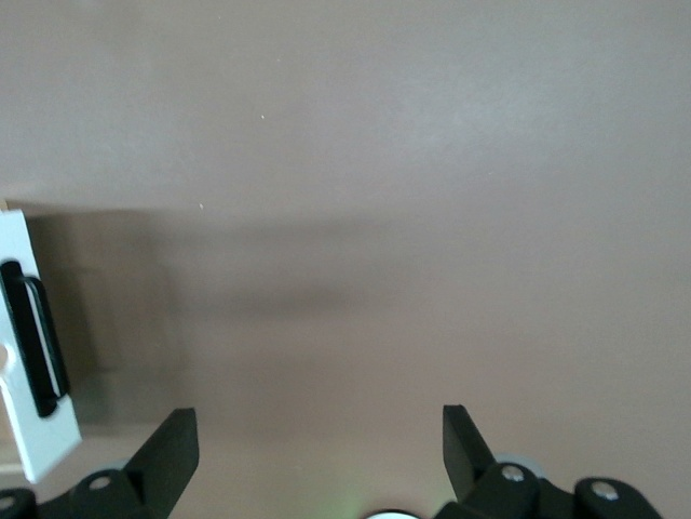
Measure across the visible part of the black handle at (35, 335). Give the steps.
Real span ≈ 19.2 cm
Opposite edges: (15, 261), (56, 407)
Apparent span = √((56 − 15)² + (407 − 261)²) = 152 px
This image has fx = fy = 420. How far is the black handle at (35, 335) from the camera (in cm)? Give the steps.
Depth = focal length × real span ÷ apparent span = 420 × 19.2 ÷ 152 = 53.1 cm
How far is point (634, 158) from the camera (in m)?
0.515
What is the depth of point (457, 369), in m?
0.609
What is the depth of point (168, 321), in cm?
64.9
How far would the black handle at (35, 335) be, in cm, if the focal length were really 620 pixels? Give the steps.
Depth = focal length × real span ÷ apparent span = 620 × 19.2 ÷ 152 = 78.3 cm
